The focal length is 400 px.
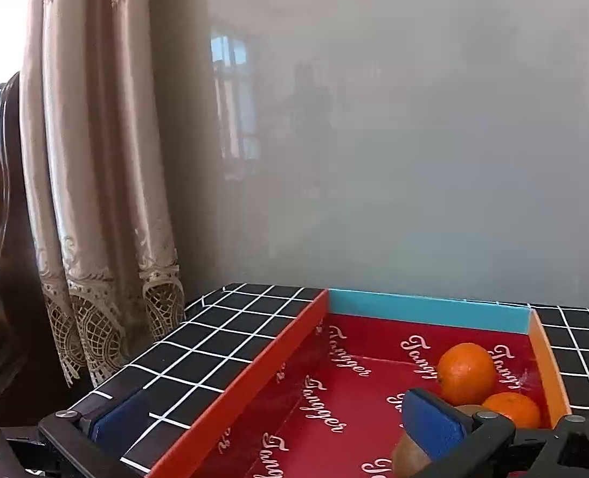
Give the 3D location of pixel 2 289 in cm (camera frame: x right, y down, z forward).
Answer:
(-44.7, 6.2, 49.8)

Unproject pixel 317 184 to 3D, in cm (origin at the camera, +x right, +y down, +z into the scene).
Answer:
(2.9, -7.1, 52.0)

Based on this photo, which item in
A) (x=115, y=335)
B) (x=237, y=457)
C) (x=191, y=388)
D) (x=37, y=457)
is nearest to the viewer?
(x=37, y=457)

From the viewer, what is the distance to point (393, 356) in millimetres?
313

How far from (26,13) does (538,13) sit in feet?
2.223

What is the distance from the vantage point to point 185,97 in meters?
0.561

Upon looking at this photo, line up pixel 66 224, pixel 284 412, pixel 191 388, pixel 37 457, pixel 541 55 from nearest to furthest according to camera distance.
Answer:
pixel 37 457
pixel 284 412
pixel 191 388
pixel 541 55
pixel 66 224

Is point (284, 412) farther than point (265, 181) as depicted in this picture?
No

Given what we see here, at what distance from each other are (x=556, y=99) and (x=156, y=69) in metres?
0.559

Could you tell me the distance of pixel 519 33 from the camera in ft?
1.255

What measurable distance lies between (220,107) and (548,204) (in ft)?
1.470

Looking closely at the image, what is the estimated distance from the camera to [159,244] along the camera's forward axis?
0.541 m

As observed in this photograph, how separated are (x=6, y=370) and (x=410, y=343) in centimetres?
62.6

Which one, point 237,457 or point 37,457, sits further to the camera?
point 237,457

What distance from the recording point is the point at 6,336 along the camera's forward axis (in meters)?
0.532

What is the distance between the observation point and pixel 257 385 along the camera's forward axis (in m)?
0.218

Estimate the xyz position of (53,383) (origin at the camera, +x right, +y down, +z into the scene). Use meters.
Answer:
(-0.413, 0.235, 0.566)

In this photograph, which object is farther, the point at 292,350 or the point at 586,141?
the point at 586,141

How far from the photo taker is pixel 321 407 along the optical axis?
0.262m

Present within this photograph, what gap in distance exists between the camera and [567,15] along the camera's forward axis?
0.350 metres

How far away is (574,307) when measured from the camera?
38.9cm

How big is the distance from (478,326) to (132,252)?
465 mm

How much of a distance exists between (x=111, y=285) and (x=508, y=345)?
0.483 m
